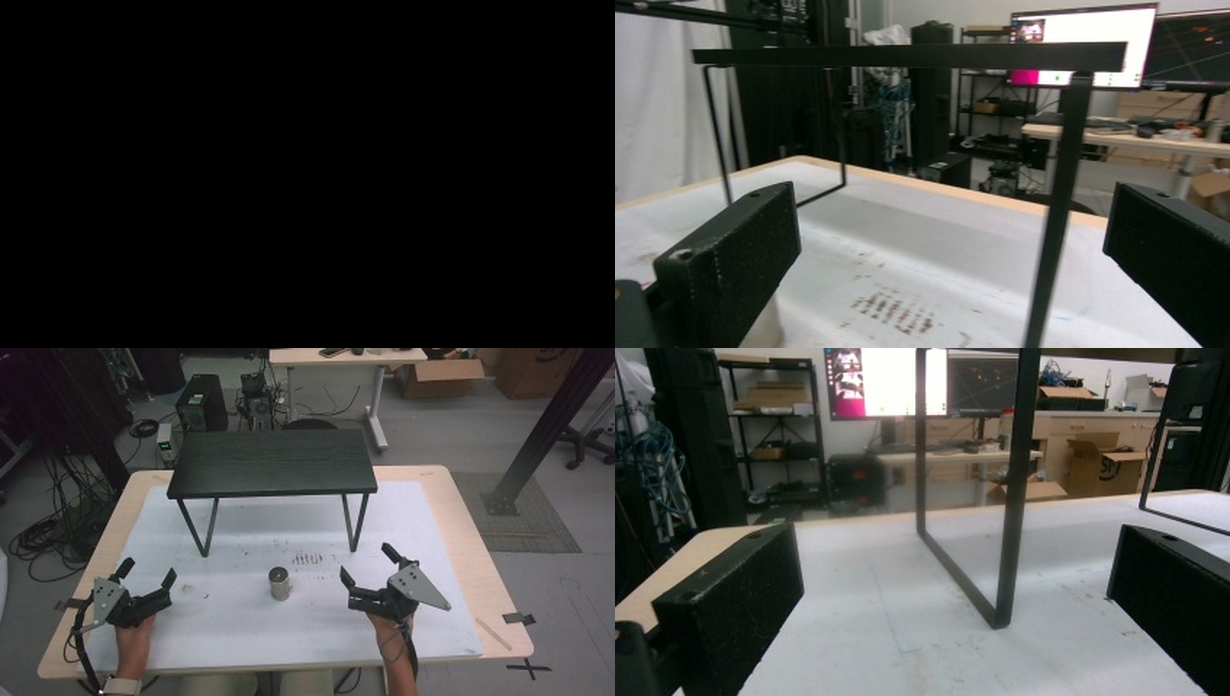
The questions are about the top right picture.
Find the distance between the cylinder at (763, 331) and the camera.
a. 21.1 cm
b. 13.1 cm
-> a
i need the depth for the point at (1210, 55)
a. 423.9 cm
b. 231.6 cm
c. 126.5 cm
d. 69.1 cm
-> c
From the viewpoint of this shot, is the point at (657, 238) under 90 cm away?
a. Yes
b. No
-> a
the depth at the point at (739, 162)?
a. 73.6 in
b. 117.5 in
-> a
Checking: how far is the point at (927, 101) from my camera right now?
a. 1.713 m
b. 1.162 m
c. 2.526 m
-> c
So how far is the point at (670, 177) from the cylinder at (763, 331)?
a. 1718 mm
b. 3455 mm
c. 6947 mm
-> a
